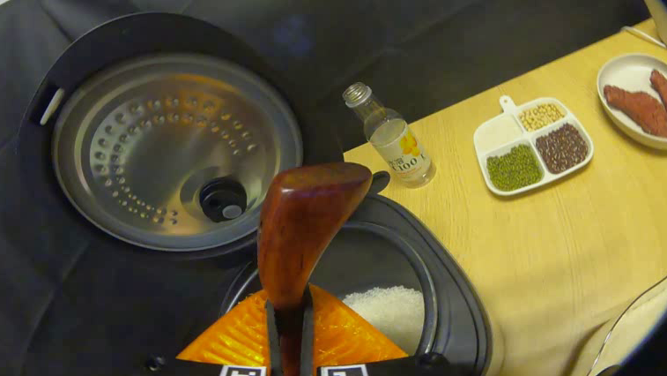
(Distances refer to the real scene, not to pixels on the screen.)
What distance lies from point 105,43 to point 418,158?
0.40m

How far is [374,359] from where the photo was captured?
79 mm

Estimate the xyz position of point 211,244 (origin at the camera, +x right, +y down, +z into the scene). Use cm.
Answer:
(-10.4, 5.8, 22.7)

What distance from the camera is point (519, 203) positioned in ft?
0.99

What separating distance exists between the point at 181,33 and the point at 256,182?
0.13 meters

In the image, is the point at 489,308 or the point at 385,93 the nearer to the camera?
the point at 489,308

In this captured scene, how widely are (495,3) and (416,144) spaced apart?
14.33 inches

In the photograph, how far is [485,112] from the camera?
455 millimetres

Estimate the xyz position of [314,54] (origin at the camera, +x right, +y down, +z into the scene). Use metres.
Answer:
(-0.029, -0.296, 0.498)

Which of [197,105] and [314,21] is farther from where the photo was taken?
[314,21]

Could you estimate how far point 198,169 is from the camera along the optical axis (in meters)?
0.18

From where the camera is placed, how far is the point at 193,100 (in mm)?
141

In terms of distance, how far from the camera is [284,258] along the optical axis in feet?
0.30

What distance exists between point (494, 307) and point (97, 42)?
0.39 m

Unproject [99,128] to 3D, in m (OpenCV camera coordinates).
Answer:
(-0.140, -0.039, 0.123)

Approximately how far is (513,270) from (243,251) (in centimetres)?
28.5

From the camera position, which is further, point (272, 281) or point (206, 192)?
point (206, 192)

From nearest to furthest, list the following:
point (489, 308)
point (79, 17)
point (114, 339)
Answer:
point (489, 308)
point (79, 17)
point (114, 339)

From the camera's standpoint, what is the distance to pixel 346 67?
1.694 ft

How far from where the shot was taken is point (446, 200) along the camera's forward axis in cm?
39.5

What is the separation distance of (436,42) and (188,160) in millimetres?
498

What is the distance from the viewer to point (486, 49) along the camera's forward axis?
0.43m

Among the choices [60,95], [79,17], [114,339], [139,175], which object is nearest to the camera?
[60,95]
